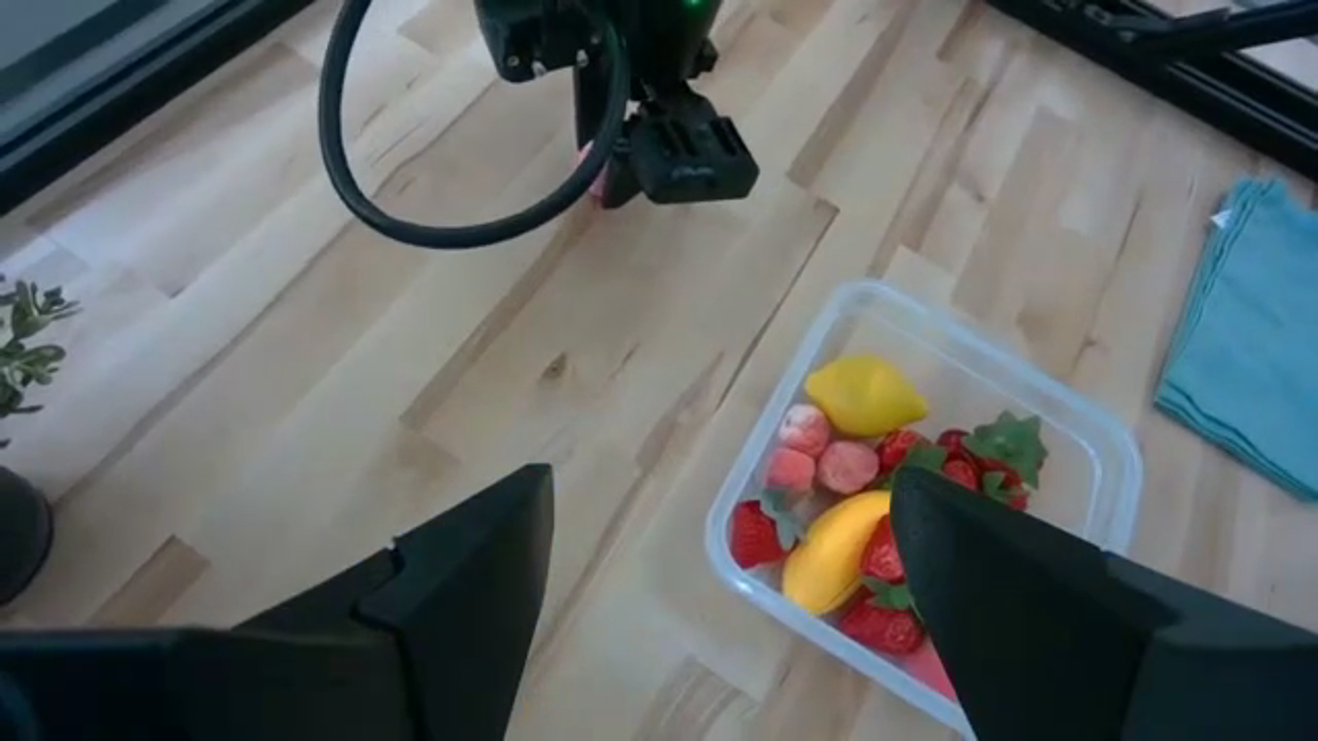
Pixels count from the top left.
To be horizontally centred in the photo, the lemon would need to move left.
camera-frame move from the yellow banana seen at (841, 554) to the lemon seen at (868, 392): 23 millimeters to the right, 73 millimeters up and 37 millimeters forward
